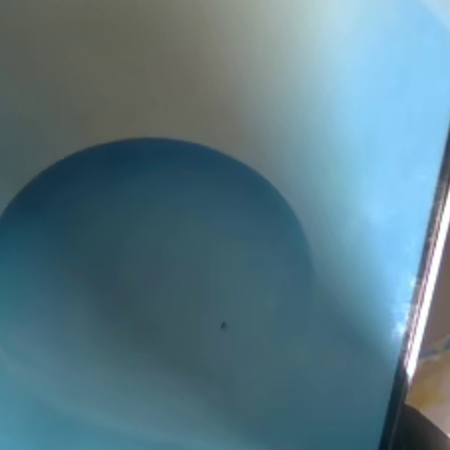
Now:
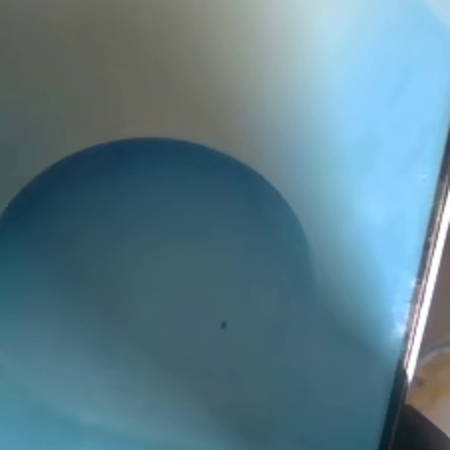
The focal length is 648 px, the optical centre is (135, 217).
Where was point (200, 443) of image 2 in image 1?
[200, 443]
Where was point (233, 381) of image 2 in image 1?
[236, 382]
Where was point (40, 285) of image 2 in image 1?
[48, 282]
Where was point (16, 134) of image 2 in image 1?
[31, 131]
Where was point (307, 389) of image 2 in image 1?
[309, 392]
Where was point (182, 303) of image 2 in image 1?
[188, 304]
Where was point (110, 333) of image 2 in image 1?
[116, 331]
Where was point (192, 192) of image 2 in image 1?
[202, 193]
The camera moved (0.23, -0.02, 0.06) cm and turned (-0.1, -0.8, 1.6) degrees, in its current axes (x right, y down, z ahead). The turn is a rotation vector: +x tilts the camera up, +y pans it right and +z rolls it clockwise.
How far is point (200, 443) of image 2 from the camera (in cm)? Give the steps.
Same point in image 1: (200, 443)
Lens distortion: small
With the camera's turn undone = (200, 443) rotated by (0.1, 0.8, -1.6) degrees = (215, 440)
Disparity in x = 215 - 200 = 15 px
Pixels from centre = 215 - 135 = 80 px
Depth = (focal length * move right - pixels from centre * move ahead) / disparity = (648 * 0.23 - 80 * 0.06) / 15 = (149.04 - 4.8) / 15 = 144.24 / 15 = 9.6 cm
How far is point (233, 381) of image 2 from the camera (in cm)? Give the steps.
Same point in image 1: (236, 382)
Lens distortion: small
With the camera's turn undone = (236, 382) rotated by (0.1, 0.8, -1.6) degrees = (250, 378)
Disparity in x = 250 - 233 = 17 px
Pixels from centre = 250 - 135 = 115 px
Depth = (focal length * move right - pixels from centre * move ahead) / disparity = (648 * 0.23 - 115 * 0.06) / 17 = (149.04 - 6.9) / 17 = 142.14 / 17 = 8.4 cm
